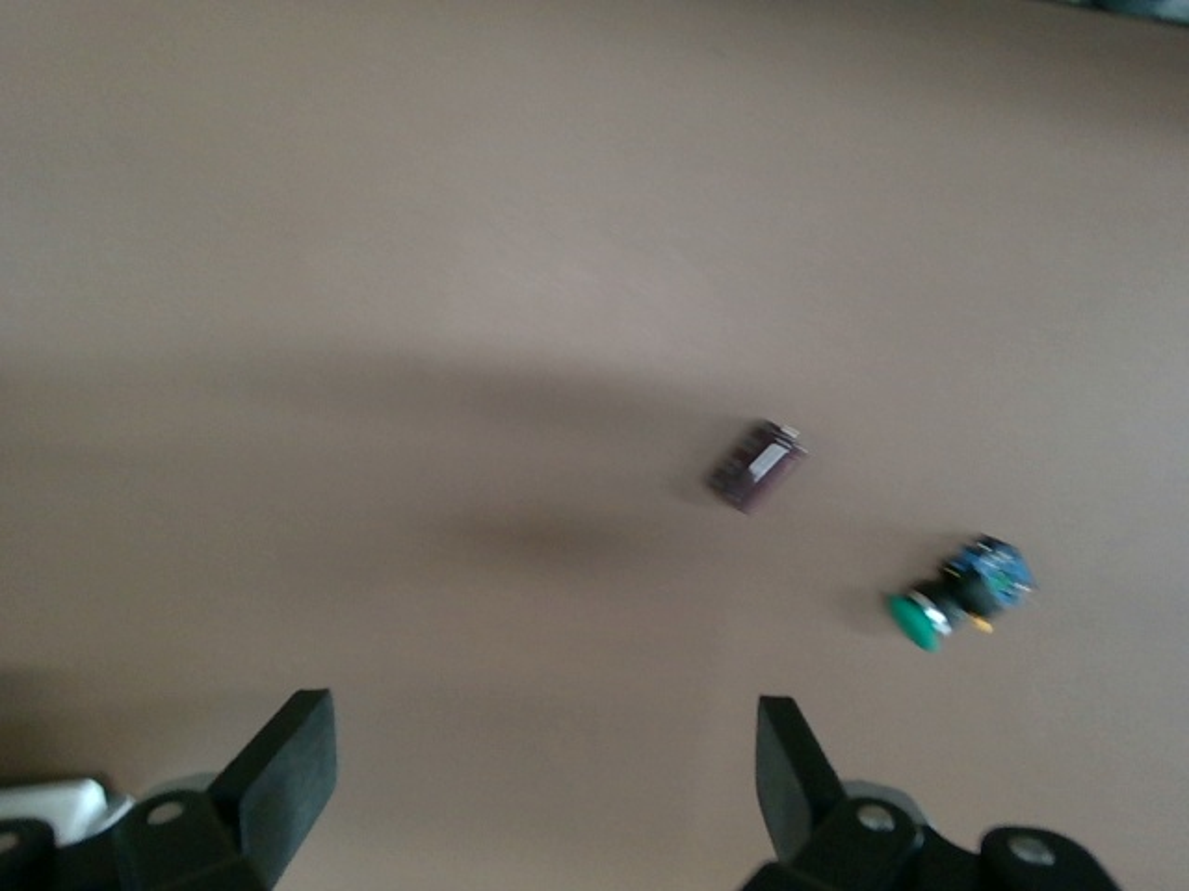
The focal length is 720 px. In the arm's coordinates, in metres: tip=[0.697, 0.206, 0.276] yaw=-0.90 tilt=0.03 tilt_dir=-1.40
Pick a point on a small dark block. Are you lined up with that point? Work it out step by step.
Small dark block: pixel (755, 466)
Going straight down, the gripper lands at: (563, 487)
Gap right in the image ≈ 0.112 m
Gap up in the image ≈ 0.013 m
Image right, in the arm's axes = (cos(yaw), sin(yaw)) = (cos(-0.90), sin(-0.90)) = (0.622, -0.783)
Image up, in the arm's axes = (-sin(yaw), cos(yaw)) = (0.783, 0.622)
Move = gap right × image right + gap up × image up = 0.112 × (0.622, -0.783) + 0.013 × (0.783, 0.622) = (0.080, -0.080) m
New position = tip + move = (0.697, 0.206) + (0.080, -0.080) = (0.777, 0.126) m
Distance to move = √(0.080² + (-0.080)²) = 0.113 m
Lined up (within 0.02 m)? 0.113 ≥ 0.02, so no
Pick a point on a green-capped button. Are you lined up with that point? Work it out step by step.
Green-capped button: pixel (950, 596)
Going straight down, the gripper lands at: (563, 487)
Gap right in the image ≈ 0.236 m
Gap up in the image ≈ -0.071 m
Image right, in the arm's axes = (cos(yaw), sin(yaw)) = (cos(-0.90), sin(-0.90)) = (0.622, -0.783)
Image up, in the arm's axes = (-sin(yaw), cos(yaw)) = (0.783, 0.622)
Move = gap right × image right + gap up × image up = 0.236 × (0.622, -0.783) + (-0.071) × (0.783, 0.622) = (0.091, -0.229) m
New position = tip + move = (0.697, 0.206) + (0.091, -0.229) = (0.788, -0.023) m
Distance to move = √(0.091² + (-0.229)²) = 0.246 m
Lined up (within 0.02 m)? 0.246 ≥ 0.02, so no
